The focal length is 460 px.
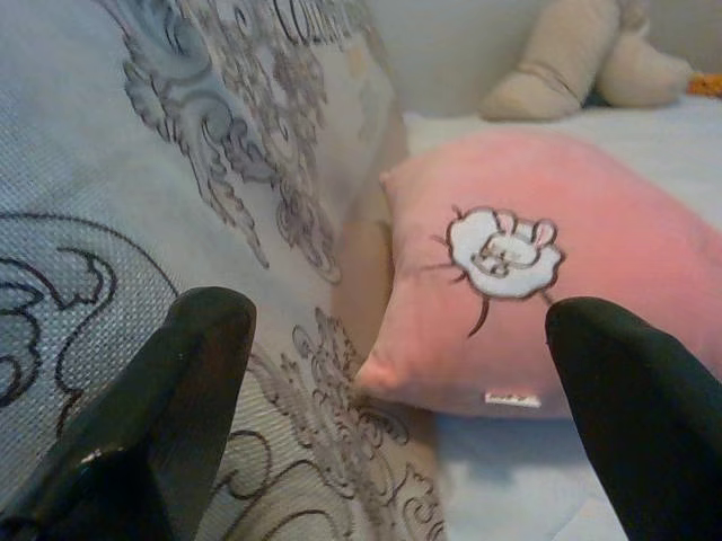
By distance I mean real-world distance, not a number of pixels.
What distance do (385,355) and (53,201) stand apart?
0.195 m

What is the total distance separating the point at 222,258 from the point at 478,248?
0.566ft

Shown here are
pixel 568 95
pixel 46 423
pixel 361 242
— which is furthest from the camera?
pixel 568 95

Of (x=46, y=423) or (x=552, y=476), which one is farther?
(x=552, y=476)

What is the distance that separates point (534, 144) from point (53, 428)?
16.30 inches

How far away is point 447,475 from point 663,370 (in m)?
0.255

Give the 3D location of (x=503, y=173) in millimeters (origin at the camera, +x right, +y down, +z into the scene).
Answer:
(111, -77, 365)

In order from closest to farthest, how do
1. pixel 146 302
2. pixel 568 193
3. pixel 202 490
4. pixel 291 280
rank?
pixel 202 490 < pixel 146 302 < pixel 291 280 < pixel 568 193

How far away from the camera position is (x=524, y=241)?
0.968ft

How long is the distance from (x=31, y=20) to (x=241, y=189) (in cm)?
11.4

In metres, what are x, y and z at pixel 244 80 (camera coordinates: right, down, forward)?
(-0.074, -0.116, 0.280)

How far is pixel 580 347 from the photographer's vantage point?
0.295ft

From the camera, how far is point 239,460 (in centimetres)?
13.7

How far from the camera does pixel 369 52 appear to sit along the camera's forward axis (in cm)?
84.0

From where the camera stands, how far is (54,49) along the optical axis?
140 mm

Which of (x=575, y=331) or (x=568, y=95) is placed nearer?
(x=575, y=331)

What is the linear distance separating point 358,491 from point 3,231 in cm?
15.5

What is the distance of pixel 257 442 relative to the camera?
0.476 feet

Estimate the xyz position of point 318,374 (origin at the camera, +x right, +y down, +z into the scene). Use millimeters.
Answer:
(-22, 51, 222)

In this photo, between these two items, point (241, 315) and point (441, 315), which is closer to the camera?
point (241, 315)

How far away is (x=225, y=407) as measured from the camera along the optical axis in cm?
8.5

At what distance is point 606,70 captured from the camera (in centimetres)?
114.0

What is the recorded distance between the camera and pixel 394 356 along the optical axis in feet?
0.886
